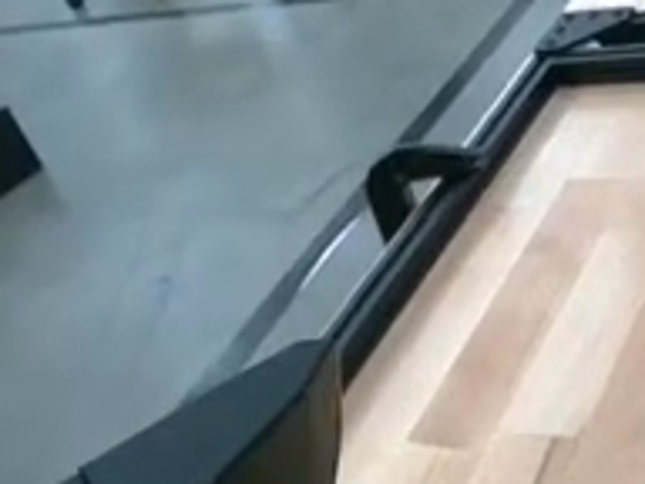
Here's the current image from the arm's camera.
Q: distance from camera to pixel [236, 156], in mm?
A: I'd estimate 3111 millimeters.
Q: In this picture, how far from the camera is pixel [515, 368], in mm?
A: Depth: 543 millimeters.
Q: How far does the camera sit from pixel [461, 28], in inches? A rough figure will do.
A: 130 inches.
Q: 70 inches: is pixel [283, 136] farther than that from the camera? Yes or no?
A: Yes.
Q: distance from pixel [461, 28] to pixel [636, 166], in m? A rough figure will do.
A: They're about 2.72 meters apart.
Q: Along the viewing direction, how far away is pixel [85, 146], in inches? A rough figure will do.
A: Estimated at 141 inches.
